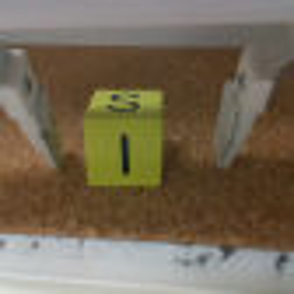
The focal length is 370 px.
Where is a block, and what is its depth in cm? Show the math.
Position in the image: (124, 141)
Opposite edges: (85, 138), (162, 138)
Size in pixels = 162 - 85 = 77 px
True size: about 3.2 cm
Depth = focal length * true size / size in pixels = 370 * 3.2 / 77 = 15.4 cm
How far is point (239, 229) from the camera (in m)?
0.141
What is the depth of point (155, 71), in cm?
32.8
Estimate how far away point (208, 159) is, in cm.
18.7
